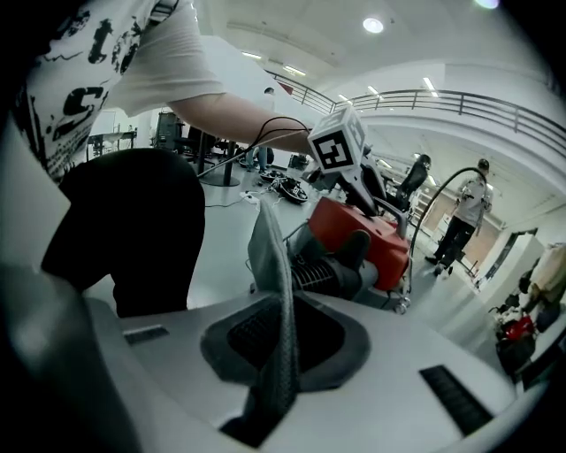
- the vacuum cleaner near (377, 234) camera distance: 16.6 centimetres
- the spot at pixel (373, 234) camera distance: 16.6 centimetres
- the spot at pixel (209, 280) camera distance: 49.1 centimetres
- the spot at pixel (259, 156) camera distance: 256.8 centimetres
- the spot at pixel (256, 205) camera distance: 122.9 centimetres
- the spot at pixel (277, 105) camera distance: 316.7 centimetres
